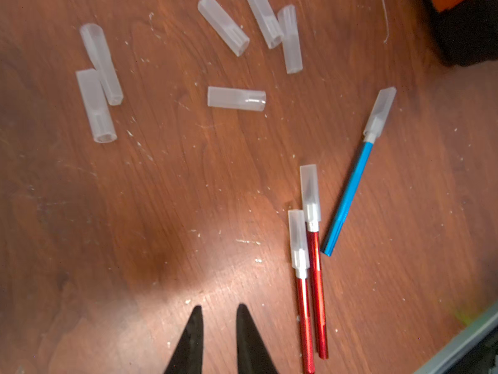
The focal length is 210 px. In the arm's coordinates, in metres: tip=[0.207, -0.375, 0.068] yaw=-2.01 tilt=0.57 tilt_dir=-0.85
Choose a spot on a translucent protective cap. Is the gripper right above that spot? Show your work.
Translucent protective cap: at (92, 33)
Going straight down, the gripper lands at: (202, 272)
Offset right in the picture ≈ -0.072 m
Offset up in the picture ≈ 0.148 m
Picture right, in the arm's axes = (cos(yaw), sin(yaw)) = (cos(-2.01), sin(-2.01)) = (-0.425, -0.905)
Picture up, in the arm's axes = (-sin(yaw), cos(yaw)) = (0.905, -0.425)
Move = offset right × picture right + offset up × picture up = -0.072 × (-0.425, -0.905) + 0.148 × (0.905, -0.425) = (0.165, 0.002) m
Target = tip + move = (0.207, -0.375) + (0.165, 0.002) = (0.372, -0.373) m
Distance to move = √(0.165² + 0.002²) = 0.165 m
Lined up (within 0.02 m)? 0.165 ≥ 0.02, so no
